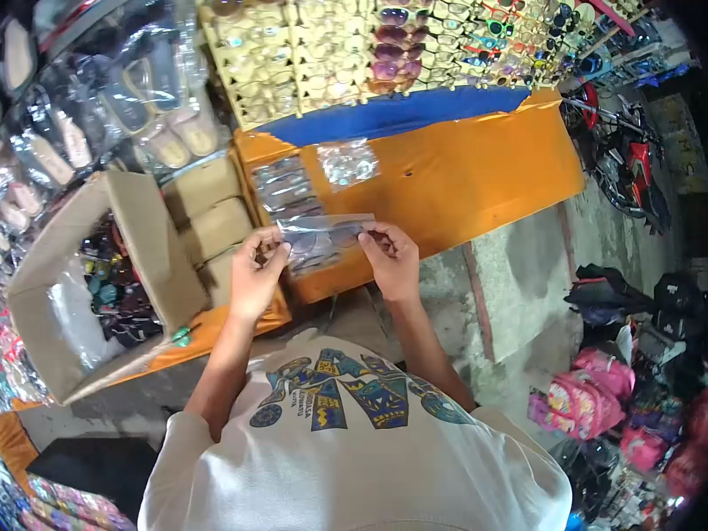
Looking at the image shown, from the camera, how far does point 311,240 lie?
16.75 inches

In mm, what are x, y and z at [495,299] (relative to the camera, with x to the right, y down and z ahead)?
(870, 204, 1498)

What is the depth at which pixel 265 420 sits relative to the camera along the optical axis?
21.1cm

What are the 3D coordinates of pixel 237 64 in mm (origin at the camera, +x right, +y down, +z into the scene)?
(-233, -421, 413)

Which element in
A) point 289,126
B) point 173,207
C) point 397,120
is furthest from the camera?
point 397,120

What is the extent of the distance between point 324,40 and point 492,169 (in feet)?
2.246

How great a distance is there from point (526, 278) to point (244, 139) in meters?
1.732

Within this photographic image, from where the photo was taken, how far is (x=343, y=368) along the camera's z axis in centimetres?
32.5

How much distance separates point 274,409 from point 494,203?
878 mm

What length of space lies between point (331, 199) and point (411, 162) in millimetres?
282

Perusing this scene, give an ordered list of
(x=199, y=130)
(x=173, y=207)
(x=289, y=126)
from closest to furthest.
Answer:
(x=199, y=130), (x=173, y=207), (x=289, y=126)

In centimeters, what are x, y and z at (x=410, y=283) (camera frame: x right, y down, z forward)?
(8.4, 2.7, 39.7)

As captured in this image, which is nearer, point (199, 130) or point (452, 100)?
point (199, 130)

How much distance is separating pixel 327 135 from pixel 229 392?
668mm

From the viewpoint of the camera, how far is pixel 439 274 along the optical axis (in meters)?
1.548

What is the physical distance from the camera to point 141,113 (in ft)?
0.958

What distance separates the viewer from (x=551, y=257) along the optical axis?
5.037 ft

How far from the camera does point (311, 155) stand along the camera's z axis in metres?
0.709

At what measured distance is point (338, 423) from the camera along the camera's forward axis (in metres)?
0.205

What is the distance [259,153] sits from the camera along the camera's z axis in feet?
2.095

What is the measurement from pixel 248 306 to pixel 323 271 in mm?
397

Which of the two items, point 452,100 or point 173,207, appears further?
point 452,100
